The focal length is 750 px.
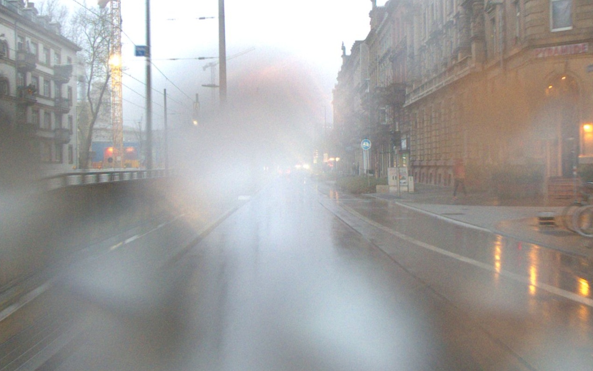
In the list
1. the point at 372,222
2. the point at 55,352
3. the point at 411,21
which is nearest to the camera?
the point at 55,352

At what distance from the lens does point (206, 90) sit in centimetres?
3259

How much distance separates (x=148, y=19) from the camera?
558 inches

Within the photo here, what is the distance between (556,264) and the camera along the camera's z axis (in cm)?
1851

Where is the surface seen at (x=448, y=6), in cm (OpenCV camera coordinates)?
(1021, -1146, 5004)

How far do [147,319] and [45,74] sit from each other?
7420 cm

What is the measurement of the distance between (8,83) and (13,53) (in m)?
2.80

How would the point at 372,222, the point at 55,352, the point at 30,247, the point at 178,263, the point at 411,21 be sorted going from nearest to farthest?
the point at 55,352 → the point at 30,247 → the point at 178,263 → the point at 372,222 → the point at 411,21

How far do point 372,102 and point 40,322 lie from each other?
4064 centimetres

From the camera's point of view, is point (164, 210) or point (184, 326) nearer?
point (184, 326)

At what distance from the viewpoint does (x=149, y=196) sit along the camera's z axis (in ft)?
42.6

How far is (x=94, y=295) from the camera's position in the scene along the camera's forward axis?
814 centimetres

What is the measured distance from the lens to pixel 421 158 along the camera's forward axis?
60.8 meters

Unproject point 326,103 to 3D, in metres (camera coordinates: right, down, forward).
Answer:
(1.87, -4.78, 46.11)

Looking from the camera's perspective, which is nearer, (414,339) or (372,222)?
(414,339)

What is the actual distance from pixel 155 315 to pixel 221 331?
1043 millimetres

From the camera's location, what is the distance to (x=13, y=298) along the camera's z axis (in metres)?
6.61

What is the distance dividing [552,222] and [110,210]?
1188 cm

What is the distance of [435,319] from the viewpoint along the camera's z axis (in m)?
7.58

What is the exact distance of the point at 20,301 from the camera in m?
6.59

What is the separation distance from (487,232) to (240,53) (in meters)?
16.8

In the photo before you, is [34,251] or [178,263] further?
[178,263]

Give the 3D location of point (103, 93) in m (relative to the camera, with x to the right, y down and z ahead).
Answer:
(-3.62, -1.65, 14.14)
